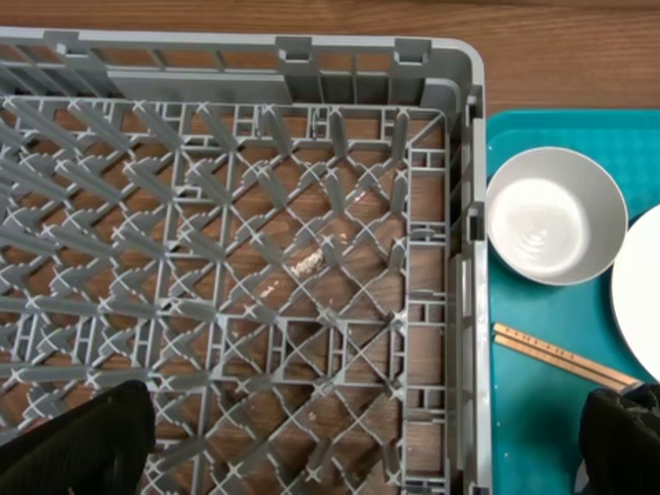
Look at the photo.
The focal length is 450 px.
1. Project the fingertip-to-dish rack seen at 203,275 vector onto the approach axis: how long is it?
27.4cm
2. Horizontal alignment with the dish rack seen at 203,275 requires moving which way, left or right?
left
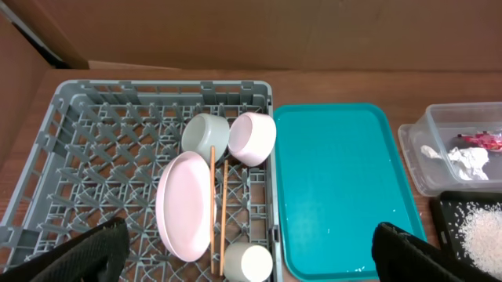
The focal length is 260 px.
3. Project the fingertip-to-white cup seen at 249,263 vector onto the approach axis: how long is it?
21.0cm
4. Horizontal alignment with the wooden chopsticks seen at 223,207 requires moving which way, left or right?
left
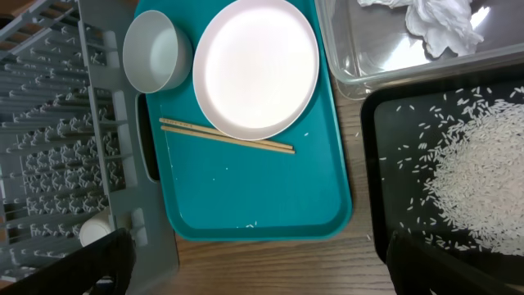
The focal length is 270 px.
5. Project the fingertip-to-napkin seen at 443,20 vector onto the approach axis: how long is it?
18.2cm
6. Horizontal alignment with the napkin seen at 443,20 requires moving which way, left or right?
right
